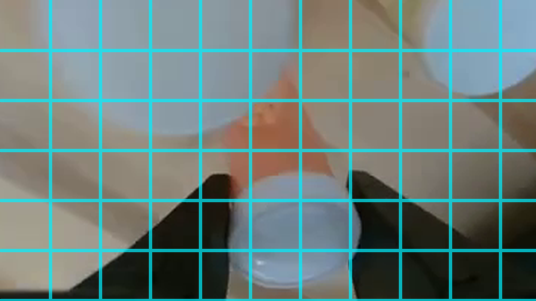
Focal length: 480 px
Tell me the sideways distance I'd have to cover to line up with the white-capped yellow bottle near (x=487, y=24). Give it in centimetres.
right: 3.8
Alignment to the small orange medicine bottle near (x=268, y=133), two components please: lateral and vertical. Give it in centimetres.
left: 0.3, up: 1.4
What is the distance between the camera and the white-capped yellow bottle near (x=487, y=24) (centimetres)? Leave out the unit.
9.2
